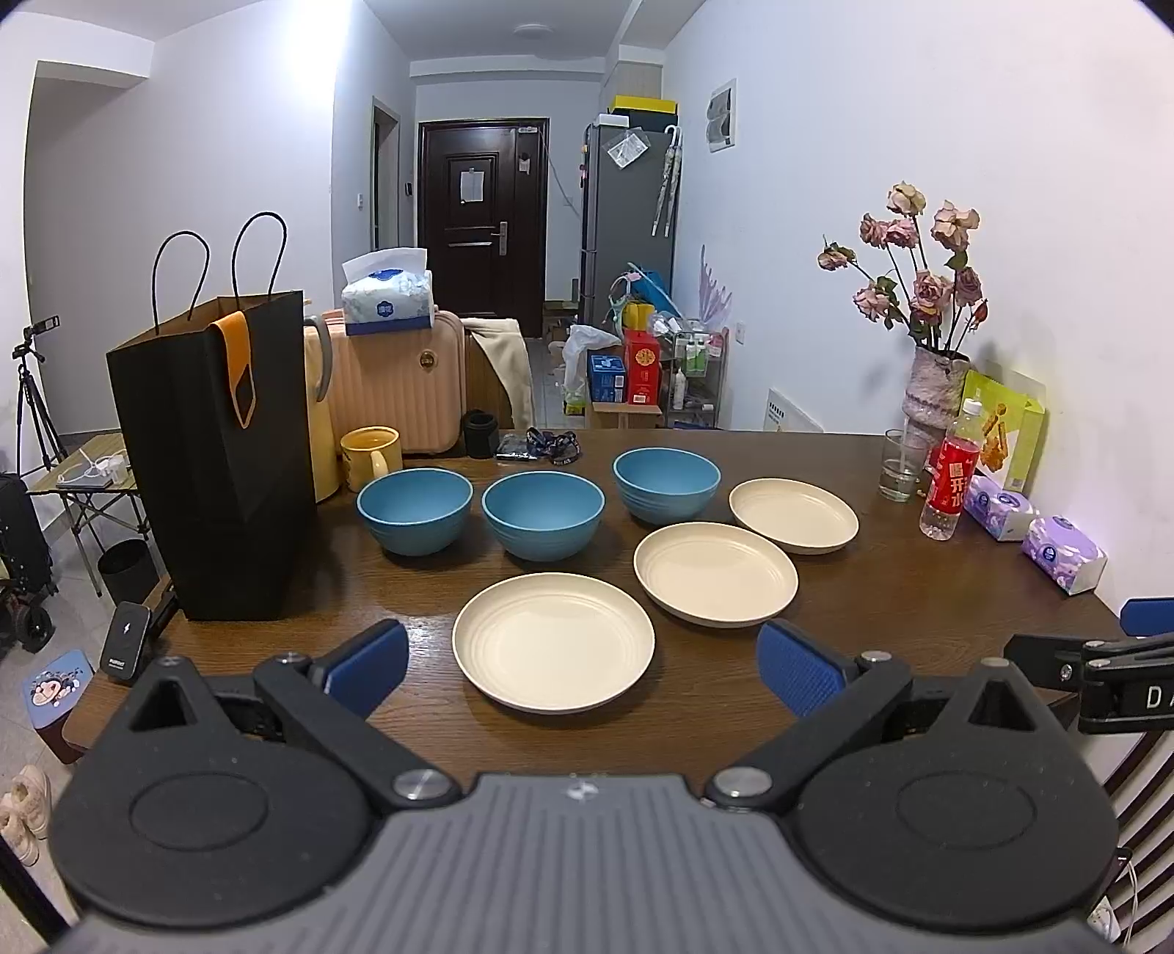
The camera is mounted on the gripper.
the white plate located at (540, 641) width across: 196 mm
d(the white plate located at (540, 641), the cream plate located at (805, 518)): 461 mm
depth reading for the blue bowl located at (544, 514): 739 mm
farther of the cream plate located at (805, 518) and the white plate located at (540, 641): the cream plate
